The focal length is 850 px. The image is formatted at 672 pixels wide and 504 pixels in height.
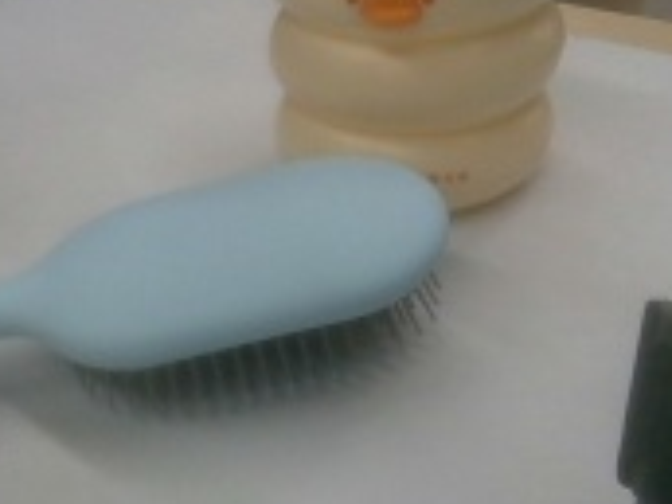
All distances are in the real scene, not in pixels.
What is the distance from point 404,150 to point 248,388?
10.0cm

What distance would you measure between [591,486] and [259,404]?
0.087m

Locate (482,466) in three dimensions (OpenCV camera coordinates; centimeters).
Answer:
(3.6, 5.4, 21.9)

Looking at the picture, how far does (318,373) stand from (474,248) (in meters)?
0.081

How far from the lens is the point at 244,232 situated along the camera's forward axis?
0.752 ft

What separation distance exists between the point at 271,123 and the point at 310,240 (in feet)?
0.559

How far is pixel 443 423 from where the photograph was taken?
0.231m

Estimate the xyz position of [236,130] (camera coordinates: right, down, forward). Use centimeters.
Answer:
(-4.5, -5.3, 37.7)

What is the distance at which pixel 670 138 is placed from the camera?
35.8 centimetres

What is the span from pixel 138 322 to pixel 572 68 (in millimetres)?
281

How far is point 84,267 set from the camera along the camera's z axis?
225 millimetres

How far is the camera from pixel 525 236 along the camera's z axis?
303mm

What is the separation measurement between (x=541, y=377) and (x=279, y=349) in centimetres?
7.5

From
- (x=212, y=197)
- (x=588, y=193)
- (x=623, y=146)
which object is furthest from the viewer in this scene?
(x=623, y=146)

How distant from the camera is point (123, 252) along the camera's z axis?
0.230 meters

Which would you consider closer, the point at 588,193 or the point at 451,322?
the point at 451,322

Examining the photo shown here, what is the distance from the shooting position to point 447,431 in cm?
22.9

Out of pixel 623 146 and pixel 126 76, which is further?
pixel 126 76

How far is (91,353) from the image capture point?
211 mm

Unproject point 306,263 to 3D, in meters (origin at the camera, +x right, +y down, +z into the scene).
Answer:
(-0.008, 0.003, 0.220)

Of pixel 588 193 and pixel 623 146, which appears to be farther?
pixel 623 146

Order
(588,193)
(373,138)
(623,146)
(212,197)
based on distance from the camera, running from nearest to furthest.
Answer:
1. (212,197)
2. (373,138)
3. (588,193)
4. (623,146)

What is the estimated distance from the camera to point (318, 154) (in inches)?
12.01
